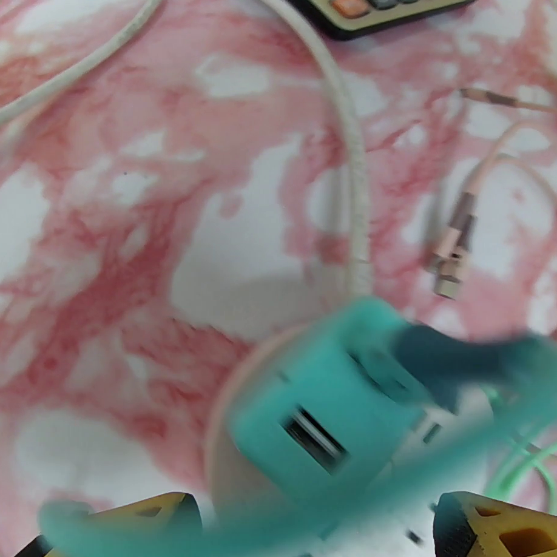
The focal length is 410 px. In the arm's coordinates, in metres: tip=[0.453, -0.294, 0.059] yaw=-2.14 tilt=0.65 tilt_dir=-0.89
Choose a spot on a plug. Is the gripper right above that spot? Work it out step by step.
Plug: at (314, 406)
Spot straight below the gripper: (260, 459)
Error right in the image ≈ -0.002 m
Error up in the image ≈ 0.026 m
Image right, in the arm's axes = (cos(yaw), sin(yaw)) = (cos(-2.14), sin(-2.14)) = (-0.539, -0.842)
Image up, in the arm's axes = (-sin(yaw), cos(yaw)) = (0.842, -0.539)
Move = error right × image right + error up × image up = -0.002 × (-0.539, -0.842) + 0.026 × (0.842, -0.539) = (0.023, -0.012) m
New position = tip + move = (0.453, -0.294) + (0.023, -0.012) = (0.476, -0.306) m
Length of the move = √(0.023² + (-0.012)²) = 0.026 m
Lined up (within 0.02 m)? 0.026 ≥ 0.02, so no
